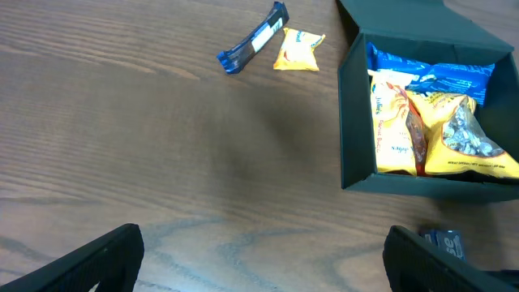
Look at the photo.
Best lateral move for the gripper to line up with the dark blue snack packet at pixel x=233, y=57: left.
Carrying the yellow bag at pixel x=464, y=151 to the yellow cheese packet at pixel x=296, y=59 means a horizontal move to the left in the frame.
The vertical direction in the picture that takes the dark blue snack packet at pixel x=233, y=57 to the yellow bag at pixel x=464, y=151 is down.
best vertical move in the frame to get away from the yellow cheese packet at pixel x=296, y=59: down
